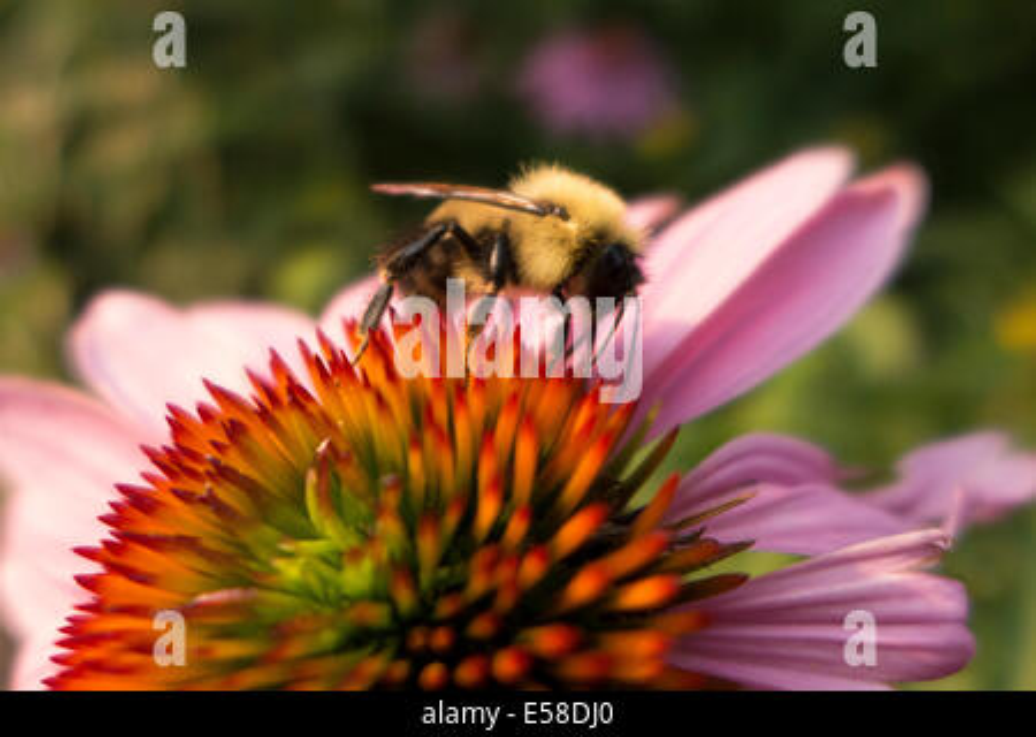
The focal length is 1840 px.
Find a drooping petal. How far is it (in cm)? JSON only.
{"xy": [829, 618], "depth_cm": 9.3}
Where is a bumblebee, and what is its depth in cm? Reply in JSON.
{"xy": [512, 242], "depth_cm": 10.1}
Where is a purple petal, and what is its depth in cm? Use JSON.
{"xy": [772, 298], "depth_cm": 10.7}
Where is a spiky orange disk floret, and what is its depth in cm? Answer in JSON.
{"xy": [390, 542], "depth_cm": 9.4}
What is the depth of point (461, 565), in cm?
9.5
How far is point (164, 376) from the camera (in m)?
0.12
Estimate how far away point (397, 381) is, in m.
0.10
